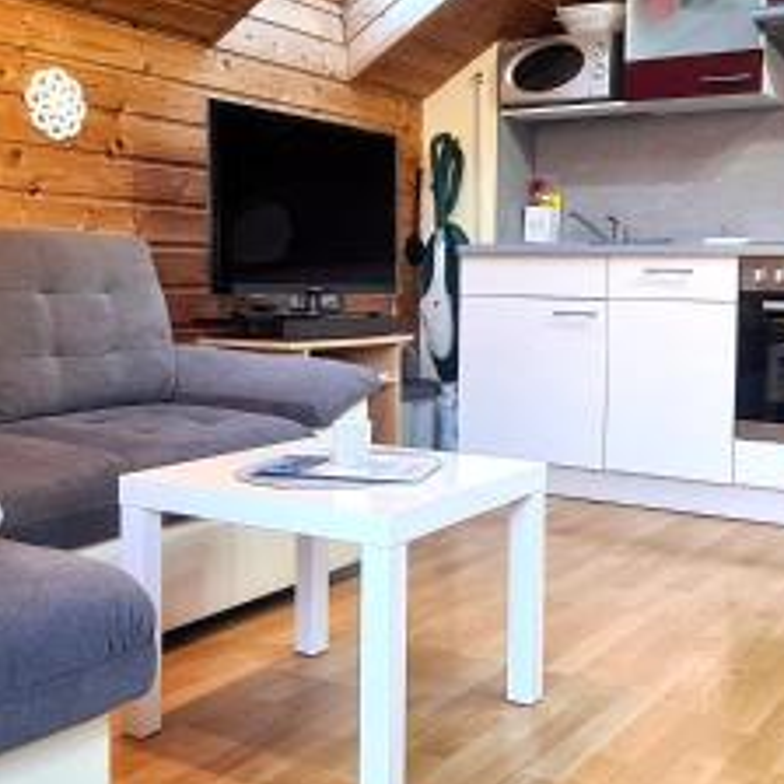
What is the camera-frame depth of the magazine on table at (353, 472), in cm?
190.5
